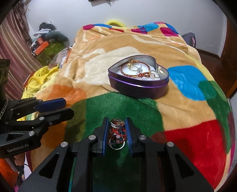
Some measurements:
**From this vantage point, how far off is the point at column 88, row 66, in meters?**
0.241

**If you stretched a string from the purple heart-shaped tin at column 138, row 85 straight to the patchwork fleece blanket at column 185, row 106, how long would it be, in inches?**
3.2

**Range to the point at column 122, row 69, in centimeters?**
16.9

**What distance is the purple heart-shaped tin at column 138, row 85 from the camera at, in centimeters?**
12.3

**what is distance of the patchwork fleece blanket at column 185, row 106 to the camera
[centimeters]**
10.8

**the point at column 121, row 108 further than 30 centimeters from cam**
no

